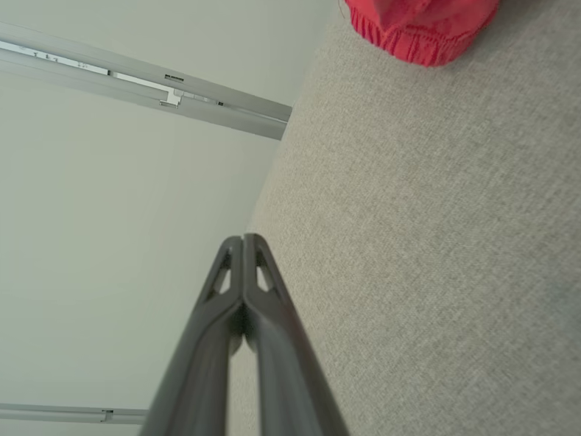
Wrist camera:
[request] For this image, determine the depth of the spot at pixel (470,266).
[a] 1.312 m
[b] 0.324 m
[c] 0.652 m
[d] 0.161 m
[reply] [d] 0.161 m
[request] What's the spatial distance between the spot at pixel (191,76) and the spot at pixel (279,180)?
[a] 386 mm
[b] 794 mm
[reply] [a] 386 mm
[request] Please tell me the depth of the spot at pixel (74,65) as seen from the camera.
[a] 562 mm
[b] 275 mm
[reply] [a] 562 mm
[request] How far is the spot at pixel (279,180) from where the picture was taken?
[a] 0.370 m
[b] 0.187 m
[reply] [a] 0.370 m
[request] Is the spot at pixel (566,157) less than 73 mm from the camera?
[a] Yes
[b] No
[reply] [b] No
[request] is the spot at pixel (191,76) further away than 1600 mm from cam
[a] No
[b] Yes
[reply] [a] No
